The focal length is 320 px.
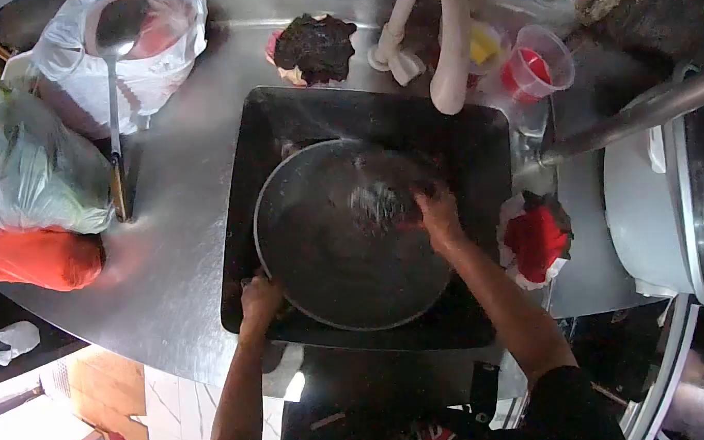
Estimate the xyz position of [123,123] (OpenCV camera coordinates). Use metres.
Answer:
(-0.386, -0.160, 0.419)

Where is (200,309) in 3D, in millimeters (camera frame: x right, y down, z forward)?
(-238, 148, 454)

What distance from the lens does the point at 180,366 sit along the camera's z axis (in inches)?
17.35

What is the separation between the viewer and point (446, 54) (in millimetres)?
215

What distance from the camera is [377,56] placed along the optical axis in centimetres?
45.5

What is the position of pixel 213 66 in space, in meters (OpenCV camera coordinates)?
(-0.234, -0.265, 0.463)

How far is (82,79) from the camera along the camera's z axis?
316 mm

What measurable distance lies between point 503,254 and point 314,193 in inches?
17.78

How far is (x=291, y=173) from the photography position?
72.5 cm

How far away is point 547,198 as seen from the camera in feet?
1.57

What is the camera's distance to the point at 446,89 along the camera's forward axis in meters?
0.23

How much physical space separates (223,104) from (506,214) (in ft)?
1.64

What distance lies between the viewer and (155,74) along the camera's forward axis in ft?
1.16

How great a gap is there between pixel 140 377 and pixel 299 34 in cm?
160.2

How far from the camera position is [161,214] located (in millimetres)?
463
